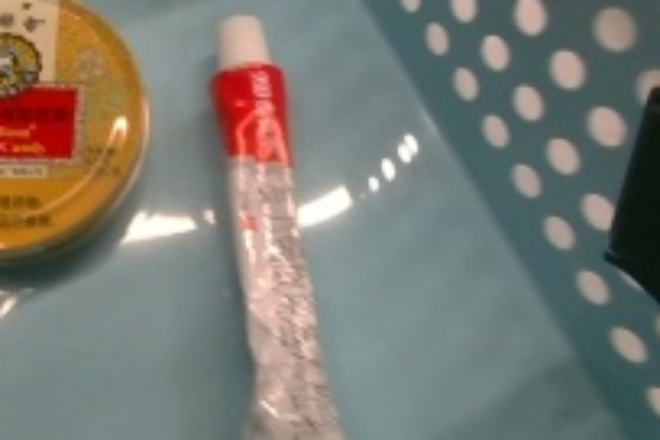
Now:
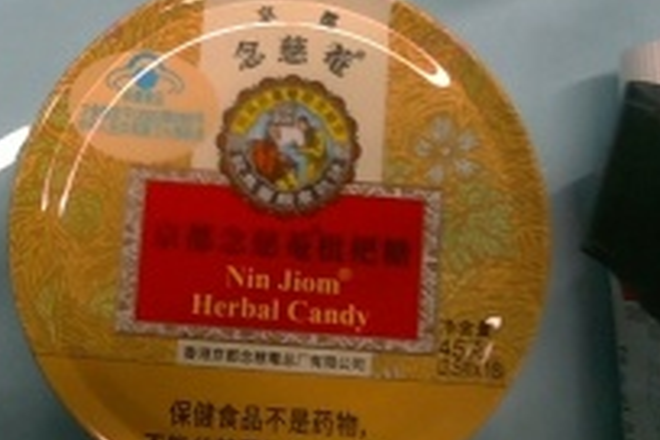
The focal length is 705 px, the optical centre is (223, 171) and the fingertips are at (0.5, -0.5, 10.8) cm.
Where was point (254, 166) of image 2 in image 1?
out of view
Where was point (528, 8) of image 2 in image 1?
[176, 20]
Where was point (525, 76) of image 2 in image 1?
[175, 55]
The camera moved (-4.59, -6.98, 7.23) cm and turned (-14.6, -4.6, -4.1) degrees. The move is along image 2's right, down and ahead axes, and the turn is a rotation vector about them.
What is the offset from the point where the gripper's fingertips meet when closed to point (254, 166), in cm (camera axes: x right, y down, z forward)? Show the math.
Match in image 1: out of view, so can't triangulate
Estimated depth ≈ 9.2 cm
Right of the camera = (x - centre x) · depth / focal length = (254 - 223) · 9.2 / 705 = 0.4 cm
Down from the camera = (y - centre y) · depth / focal length = (166 - 171) · 9.2 / 705 = -0.1 cm
Offset = (right, down, depth) - fingertips = (0.4, -0.1, 9.2) - (0.5, -0.5, 10.8) = (-0.1, 0.4, -1.6) cm
Between the fingers? yes
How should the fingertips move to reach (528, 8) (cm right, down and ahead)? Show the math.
Match in image 1: (176, 20)
Lens distortion: small
Without the rotation = (176, 20) rotated by (14.6, 4.6, 4.1) degrees = (250, -184)
Parallax in x = 250 - 528 = -278 px
Pixels from centre = 250 - 223 = 27 px
Depth = (focal length · move right - pixels from centre · move ahead) / parallax = (705 · (-4.59) - 27 · 7.23) / (-278) = (-3235.95 - 195.21) / (-278) = -3431.16 / (-278) = 12.3 cm
Right of the camera = (x - centre x) · depth / focal length = (528 - 223) · 12.3 / 705 = 5.3 cm
Down from the camera = (y - centre y) · depth / focal length = (8 - 171) · 12.3 / 705 = -2.8 cm
Offset = (right, down, depth) - fingertips = (5.3, -2.8, 12.3) - (0.5, -0.5, 10.8) = (4.8, -2.3, 1.5) cm
Between the fingers? no
